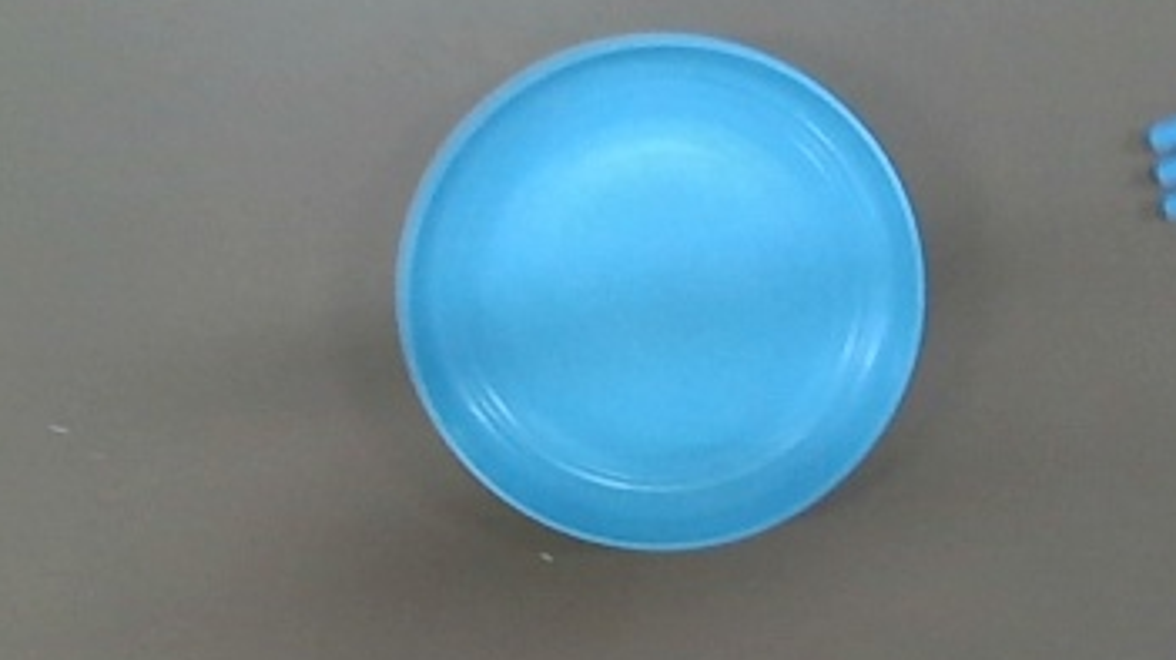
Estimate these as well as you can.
### 14 cm: is the blue plate wider than that?
Yes

